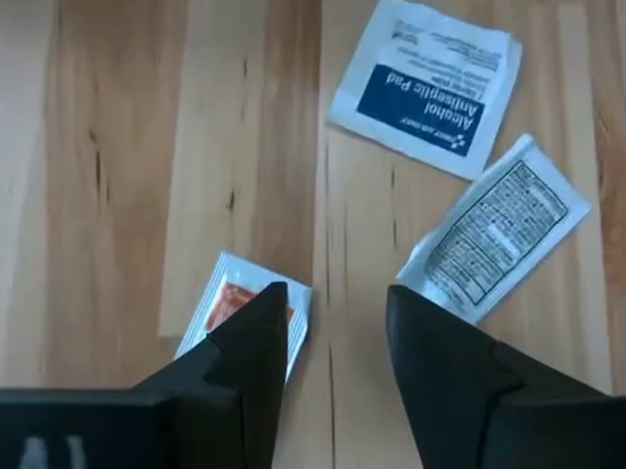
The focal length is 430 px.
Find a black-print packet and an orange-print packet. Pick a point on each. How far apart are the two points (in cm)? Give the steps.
Black-print packet: at (495, 244), depth ≈ 12.7 cm
Orange-print packet: at (226, 300), depth ≈ 12.5 cm
Difference across the image ≈ 8.1 cm
Depth difference = 12.7 - 12.5 = 0.2 cm
Straight-line distance = √(difference across the image² + depth difference²) = √(8.1² + 0.2²) = 8.1 cm
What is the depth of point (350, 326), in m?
0.124
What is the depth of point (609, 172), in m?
0.132
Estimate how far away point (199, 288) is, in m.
0.126
